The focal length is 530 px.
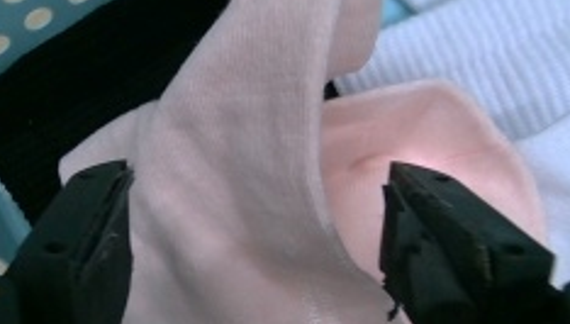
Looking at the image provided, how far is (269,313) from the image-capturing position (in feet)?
0.376

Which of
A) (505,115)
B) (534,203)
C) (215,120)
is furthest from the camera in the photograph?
(505,115)

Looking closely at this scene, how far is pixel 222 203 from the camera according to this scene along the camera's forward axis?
11.2cm

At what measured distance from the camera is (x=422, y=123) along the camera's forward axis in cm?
13.5

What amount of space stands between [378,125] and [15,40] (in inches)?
4.24

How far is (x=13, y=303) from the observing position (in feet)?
0.200

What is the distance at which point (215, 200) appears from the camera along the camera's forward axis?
0.113 meters

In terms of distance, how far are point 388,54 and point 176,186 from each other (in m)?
0.076

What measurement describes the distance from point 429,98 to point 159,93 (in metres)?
0.079

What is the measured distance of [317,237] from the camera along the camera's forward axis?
0.337 feet

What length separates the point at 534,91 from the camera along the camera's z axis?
0.153 metres

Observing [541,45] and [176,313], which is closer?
[176,313]

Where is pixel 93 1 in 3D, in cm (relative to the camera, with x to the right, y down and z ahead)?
(-5.9, -5.0, 15.8)

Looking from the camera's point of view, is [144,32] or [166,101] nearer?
[166,101]

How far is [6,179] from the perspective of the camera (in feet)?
0.489

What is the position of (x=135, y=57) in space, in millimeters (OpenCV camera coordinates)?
(-47, -33, 160)

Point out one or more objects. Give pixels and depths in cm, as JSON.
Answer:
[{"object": "pink sock", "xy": [247, 237], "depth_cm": 11.2}, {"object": "black garment", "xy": [62, 91], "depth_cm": 15.6}]
